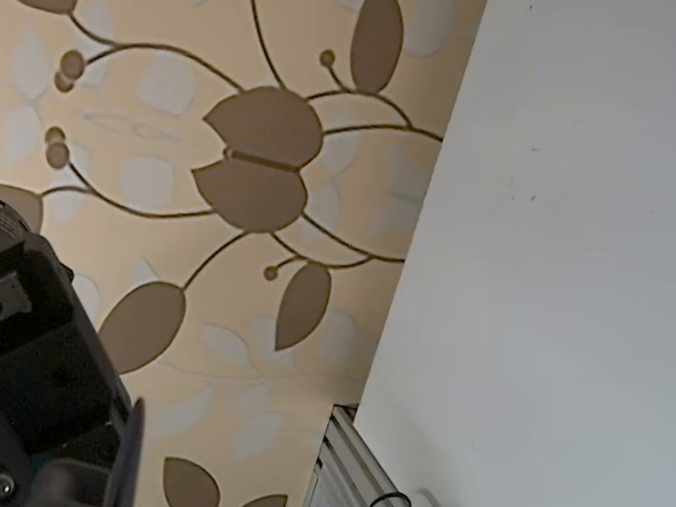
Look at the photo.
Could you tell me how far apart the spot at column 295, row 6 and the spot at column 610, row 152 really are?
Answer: Estimated: 371 millimetres.
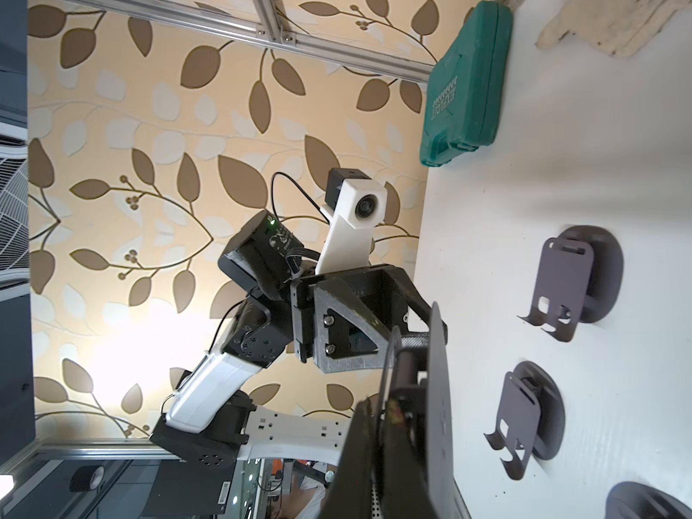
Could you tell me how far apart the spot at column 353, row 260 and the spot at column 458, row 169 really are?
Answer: Estimated: 382 millimetres.
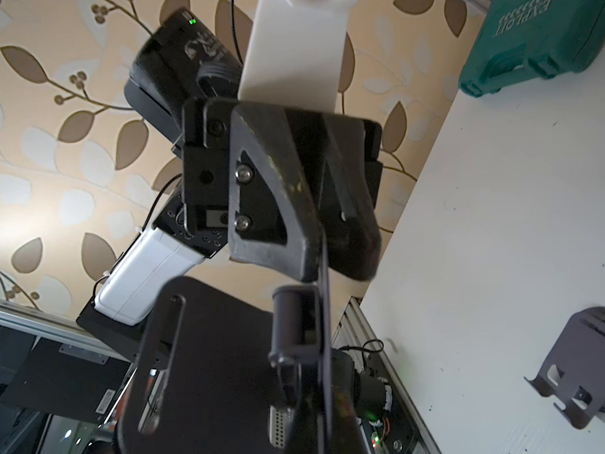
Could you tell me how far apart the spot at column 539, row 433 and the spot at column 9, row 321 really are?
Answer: Estimated: 1015 millimetres.
